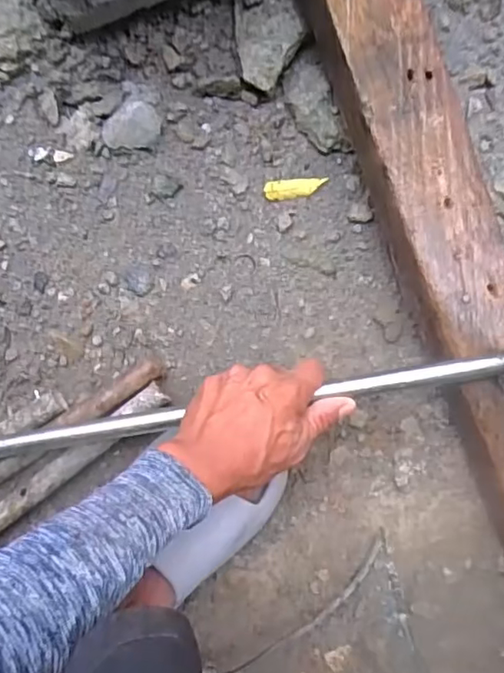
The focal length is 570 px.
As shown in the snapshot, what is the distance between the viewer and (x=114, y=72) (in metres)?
0.504

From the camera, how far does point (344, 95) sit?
0.476m

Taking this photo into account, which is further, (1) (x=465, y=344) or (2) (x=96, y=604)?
(1) (x=465, y=344)

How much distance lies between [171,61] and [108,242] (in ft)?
0.535

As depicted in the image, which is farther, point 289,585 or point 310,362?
point 289,585

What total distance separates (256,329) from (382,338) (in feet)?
0.382

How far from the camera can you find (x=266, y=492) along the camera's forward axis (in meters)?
0.496

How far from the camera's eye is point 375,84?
0.452 meters

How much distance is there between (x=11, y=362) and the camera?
51.0cm

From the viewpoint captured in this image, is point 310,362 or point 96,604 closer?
point 96,604

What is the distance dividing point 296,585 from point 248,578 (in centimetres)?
4.5

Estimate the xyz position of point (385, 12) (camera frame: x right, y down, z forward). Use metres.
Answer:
(0.100, -0.242, 0.453)

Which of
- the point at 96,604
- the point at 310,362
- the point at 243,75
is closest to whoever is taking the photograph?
the point at 96,604

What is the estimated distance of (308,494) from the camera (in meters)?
0.521

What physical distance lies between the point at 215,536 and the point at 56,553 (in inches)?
6.83

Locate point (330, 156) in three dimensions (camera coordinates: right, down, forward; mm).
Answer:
(70, -159, 525)

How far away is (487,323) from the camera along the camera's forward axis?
0.473 meters

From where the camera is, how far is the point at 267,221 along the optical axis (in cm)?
52.7

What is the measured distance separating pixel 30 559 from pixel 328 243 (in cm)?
36.2

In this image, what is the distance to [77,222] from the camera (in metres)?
0.515

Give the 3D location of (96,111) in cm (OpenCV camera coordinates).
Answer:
(-13.6, -19.6, 51.1)

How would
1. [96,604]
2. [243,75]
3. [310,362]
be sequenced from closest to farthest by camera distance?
1. [96,604]
2. [310,362]
3. [243,75]

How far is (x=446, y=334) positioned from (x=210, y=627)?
13.39 inches
